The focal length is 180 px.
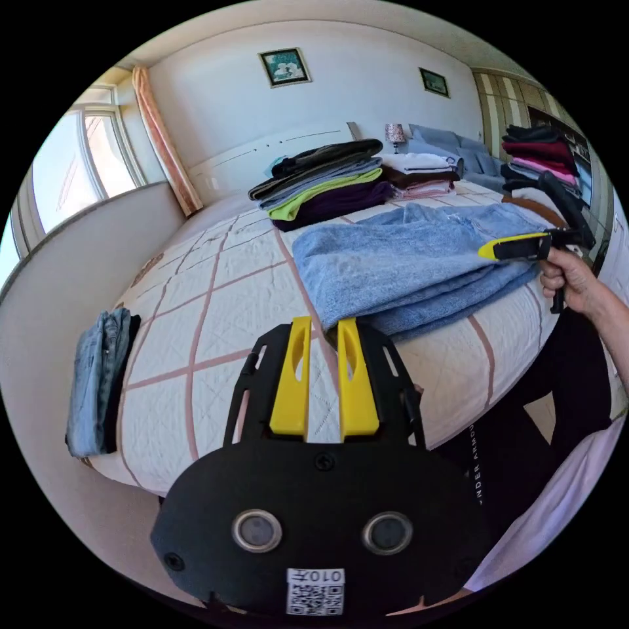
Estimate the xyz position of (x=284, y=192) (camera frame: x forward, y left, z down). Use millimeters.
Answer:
(405, 87, -333)

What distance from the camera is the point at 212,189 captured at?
148.6 centimetres

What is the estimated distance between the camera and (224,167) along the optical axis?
1.37 meters

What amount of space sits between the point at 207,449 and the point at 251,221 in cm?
72.2

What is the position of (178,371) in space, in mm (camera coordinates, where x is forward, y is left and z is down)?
(221, 209, 75)

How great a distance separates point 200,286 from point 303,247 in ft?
0.90

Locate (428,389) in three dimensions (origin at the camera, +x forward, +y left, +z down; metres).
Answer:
(0.165, -0.117, 0.072)

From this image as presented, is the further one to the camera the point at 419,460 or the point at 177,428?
the point at 177,428

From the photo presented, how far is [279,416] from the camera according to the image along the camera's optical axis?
6.5 centimetres

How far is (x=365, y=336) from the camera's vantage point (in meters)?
0.10

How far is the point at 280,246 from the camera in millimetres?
410

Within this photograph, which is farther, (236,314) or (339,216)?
(339,216)

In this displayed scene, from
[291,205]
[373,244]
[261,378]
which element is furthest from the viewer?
[291,205]

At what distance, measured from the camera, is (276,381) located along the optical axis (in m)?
0.08

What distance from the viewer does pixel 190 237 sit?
78.5cm

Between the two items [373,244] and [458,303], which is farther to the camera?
[373,244]

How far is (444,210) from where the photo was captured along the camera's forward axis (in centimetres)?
34.8

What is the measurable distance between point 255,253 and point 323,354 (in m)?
0.33

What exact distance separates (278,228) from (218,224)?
544mm

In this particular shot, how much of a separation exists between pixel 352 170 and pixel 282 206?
0.24m

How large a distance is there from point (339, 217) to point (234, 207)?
965 millimetres

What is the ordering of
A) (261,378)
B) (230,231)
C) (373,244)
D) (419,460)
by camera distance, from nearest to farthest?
(419,460)
(261,378)
(373,244)
(230,231)

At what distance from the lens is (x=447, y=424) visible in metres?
0.15
